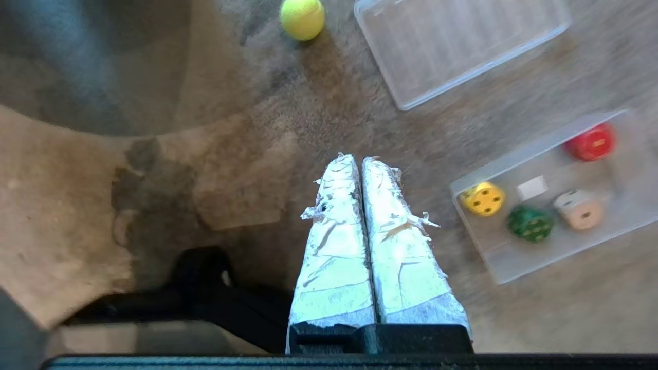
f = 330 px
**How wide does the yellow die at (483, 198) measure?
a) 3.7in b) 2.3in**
b

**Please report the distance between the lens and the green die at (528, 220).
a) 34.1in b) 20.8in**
b

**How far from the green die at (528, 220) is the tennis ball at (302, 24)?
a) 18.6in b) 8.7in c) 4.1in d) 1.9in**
a

